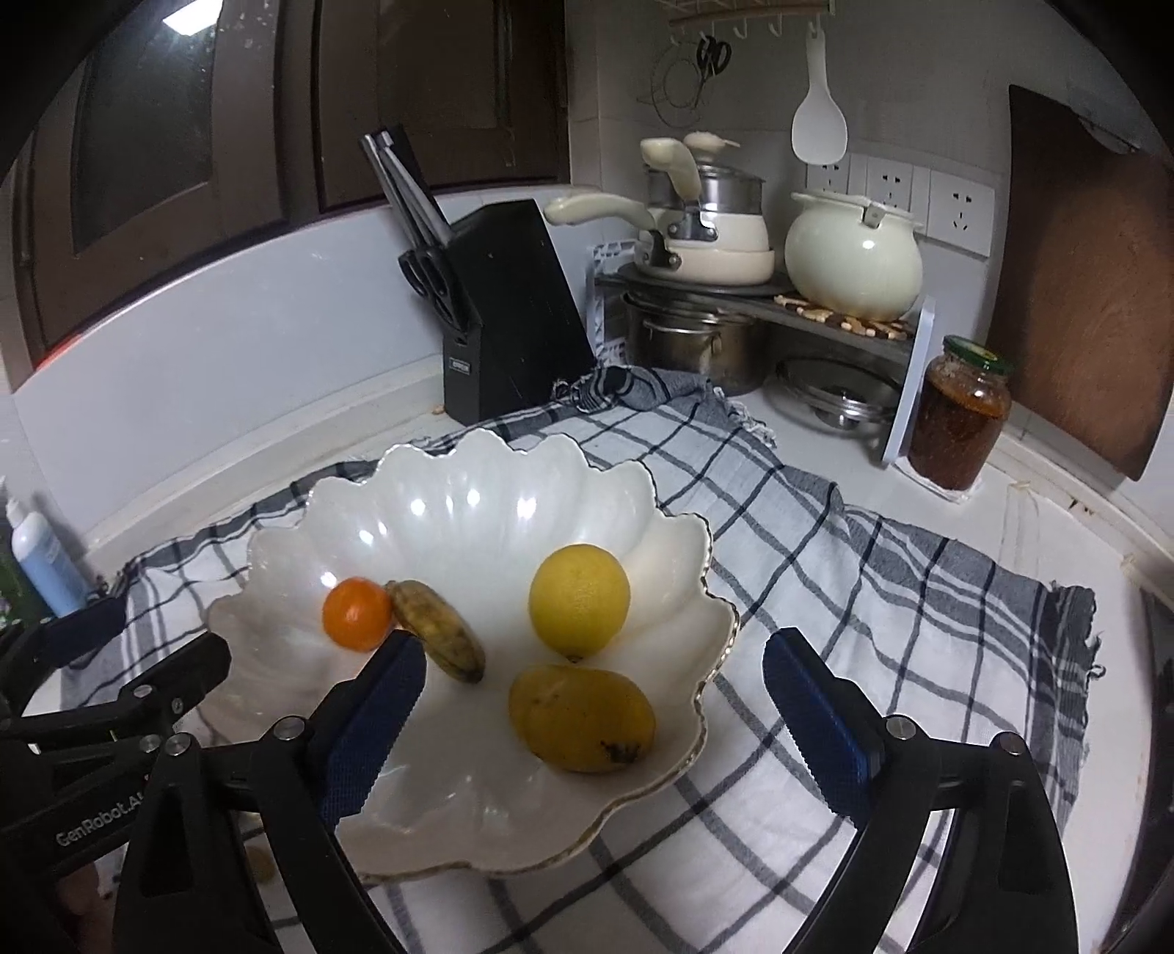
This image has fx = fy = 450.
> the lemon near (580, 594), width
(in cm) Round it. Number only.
6
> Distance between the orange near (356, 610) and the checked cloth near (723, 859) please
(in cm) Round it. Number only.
23
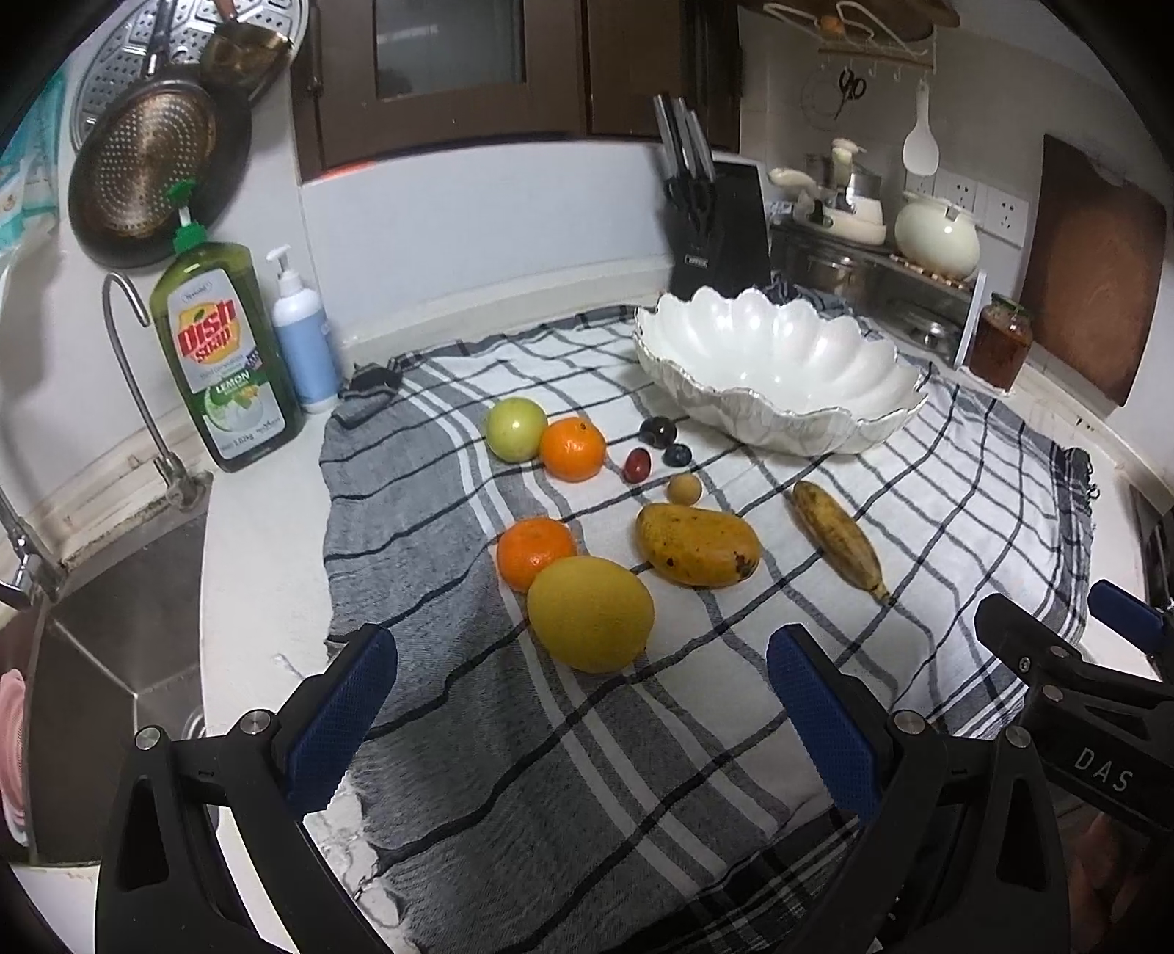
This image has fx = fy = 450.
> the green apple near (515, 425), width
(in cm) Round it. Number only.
4
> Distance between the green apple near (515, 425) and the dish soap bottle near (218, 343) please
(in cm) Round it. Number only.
29
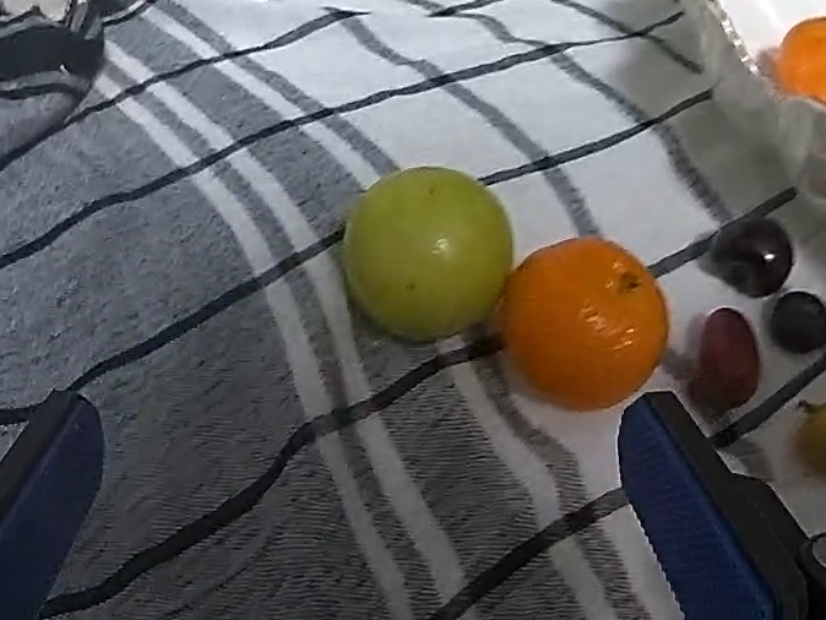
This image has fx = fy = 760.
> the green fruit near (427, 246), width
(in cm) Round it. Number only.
5
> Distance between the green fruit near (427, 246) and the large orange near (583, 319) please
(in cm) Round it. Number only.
5
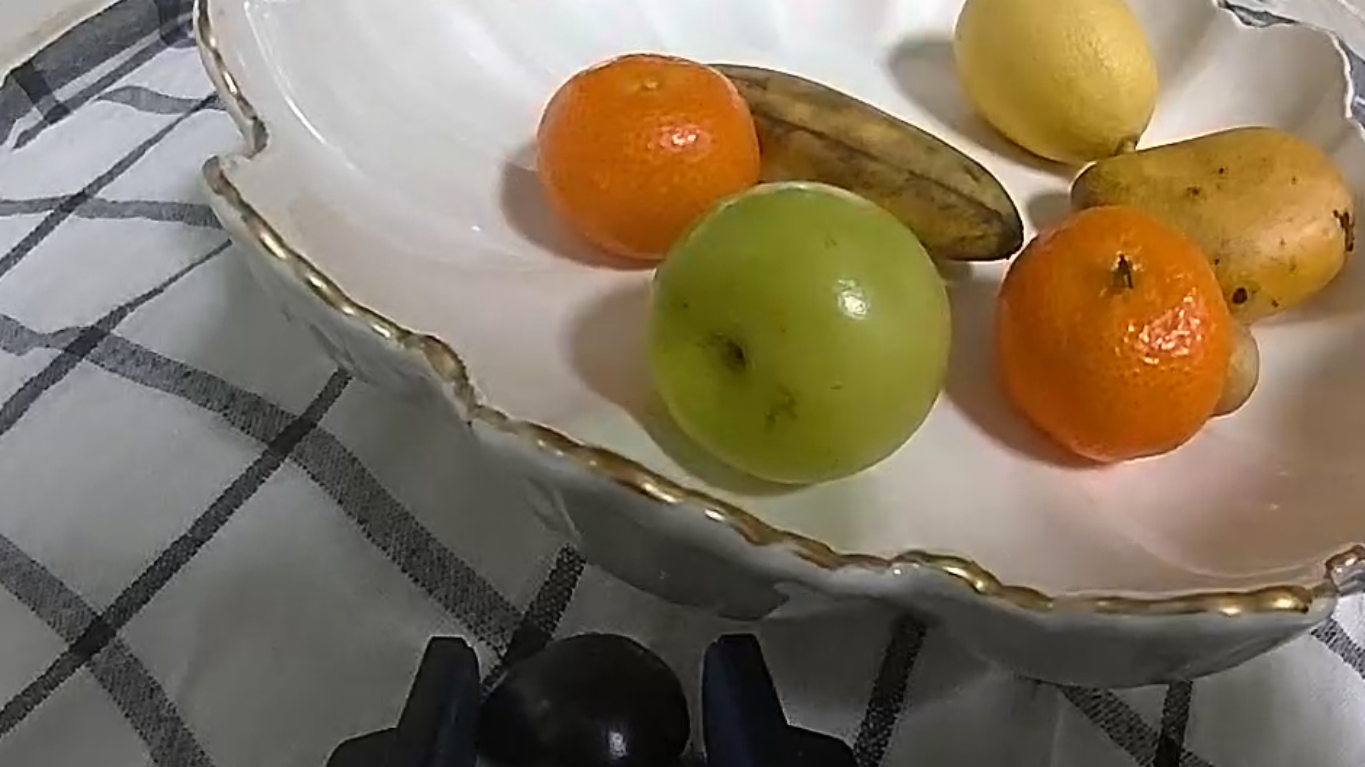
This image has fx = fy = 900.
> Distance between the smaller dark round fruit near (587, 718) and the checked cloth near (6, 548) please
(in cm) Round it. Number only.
12
